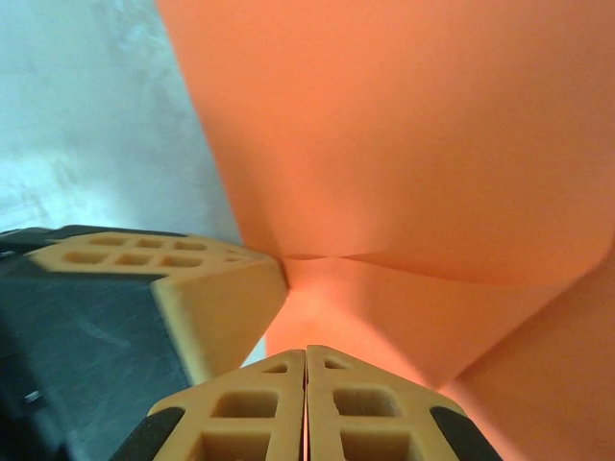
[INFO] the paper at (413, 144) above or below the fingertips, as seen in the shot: above
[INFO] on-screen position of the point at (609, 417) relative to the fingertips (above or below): below
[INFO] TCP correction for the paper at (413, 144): right: 2.1 centimetres; up: 5.3 centimetres
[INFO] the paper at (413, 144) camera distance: 7.5 centimetres
